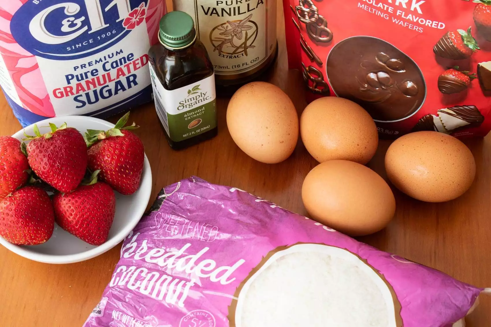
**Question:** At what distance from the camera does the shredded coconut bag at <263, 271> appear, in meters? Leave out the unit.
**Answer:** 0.447

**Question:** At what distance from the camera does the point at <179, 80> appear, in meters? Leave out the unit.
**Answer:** 0.491

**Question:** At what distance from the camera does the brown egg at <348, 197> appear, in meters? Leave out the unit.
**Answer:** 0.465

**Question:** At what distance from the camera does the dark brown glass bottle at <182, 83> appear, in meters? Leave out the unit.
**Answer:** 0.493

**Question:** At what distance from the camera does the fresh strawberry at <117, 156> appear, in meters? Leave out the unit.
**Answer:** 0.479

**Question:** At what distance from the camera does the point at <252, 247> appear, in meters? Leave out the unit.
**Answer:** 0.457

